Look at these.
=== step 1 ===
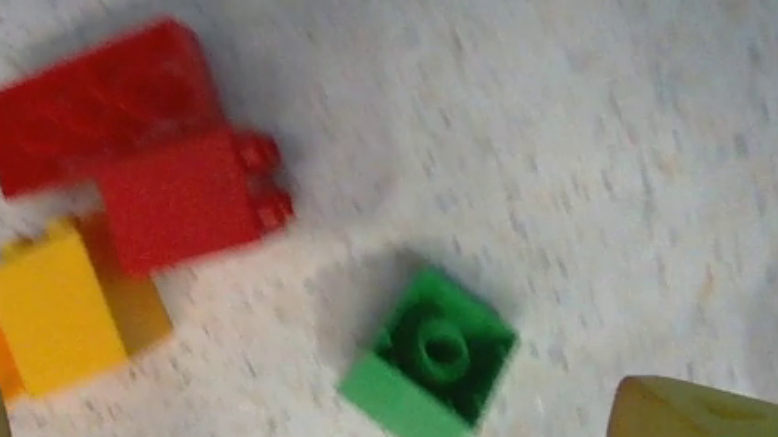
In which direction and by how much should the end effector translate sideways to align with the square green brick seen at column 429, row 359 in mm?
32 millimetres to the right

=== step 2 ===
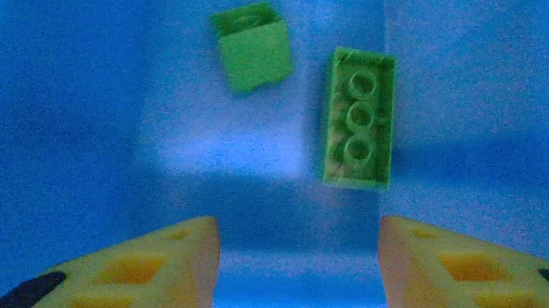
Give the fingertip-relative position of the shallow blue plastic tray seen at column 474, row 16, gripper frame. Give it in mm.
61 millimetres to the right / 45 millimetres up / 54 millimetres forward

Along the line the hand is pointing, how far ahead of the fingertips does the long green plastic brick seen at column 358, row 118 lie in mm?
83 millimetres

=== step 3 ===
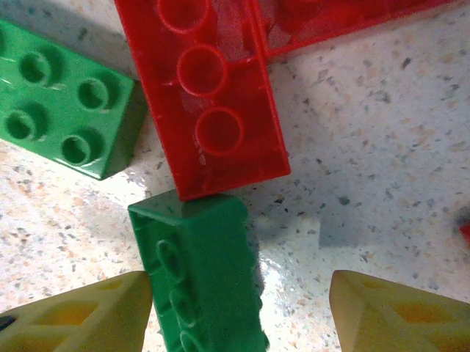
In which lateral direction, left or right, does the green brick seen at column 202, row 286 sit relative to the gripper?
left

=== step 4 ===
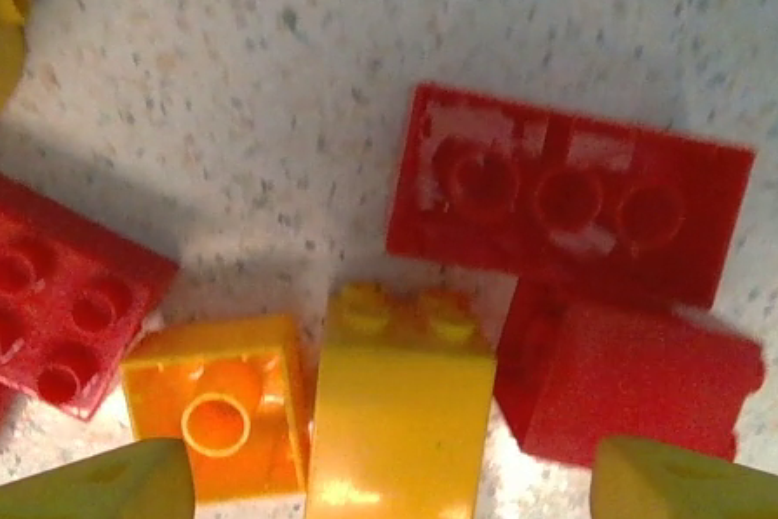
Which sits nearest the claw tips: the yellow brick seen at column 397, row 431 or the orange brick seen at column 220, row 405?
the yellow brick

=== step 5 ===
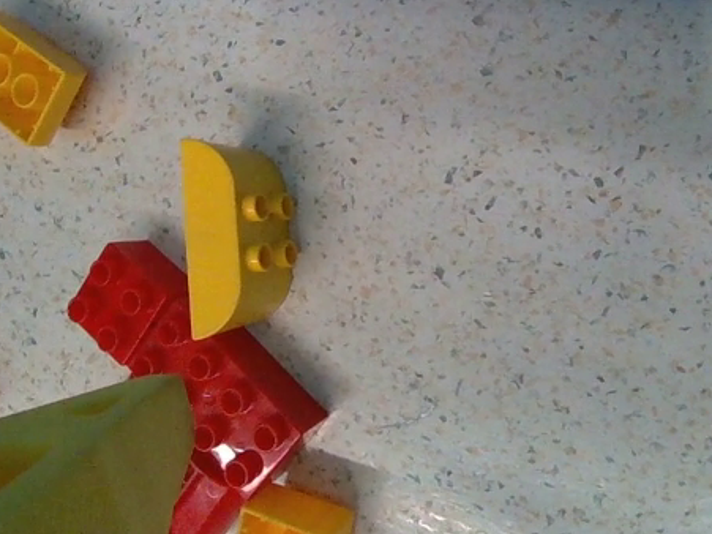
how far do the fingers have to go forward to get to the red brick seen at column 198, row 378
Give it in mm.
82 millimetres

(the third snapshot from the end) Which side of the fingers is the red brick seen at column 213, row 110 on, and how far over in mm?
7 millimetres to the left

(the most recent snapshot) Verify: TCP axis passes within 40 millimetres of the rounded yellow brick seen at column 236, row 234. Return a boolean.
false

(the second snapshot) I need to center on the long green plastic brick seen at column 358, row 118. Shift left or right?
right

